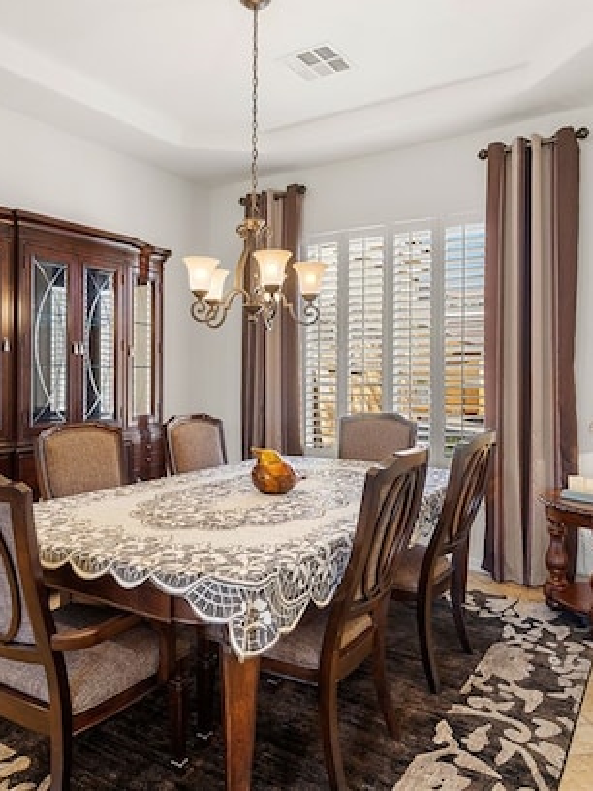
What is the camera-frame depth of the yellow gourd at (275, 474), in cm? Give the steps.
Opposite edges: (251, 476), (300, 476)
Physical size parallel to the image plane ≈ 19.7 cm
Size in pixels = 300 − 251 = 49 px
Focal length ≈ 640 px
Distance from the camera = focal length × physical size / size in pixels = 640 × 19.7 / 49 = 257.3 cm
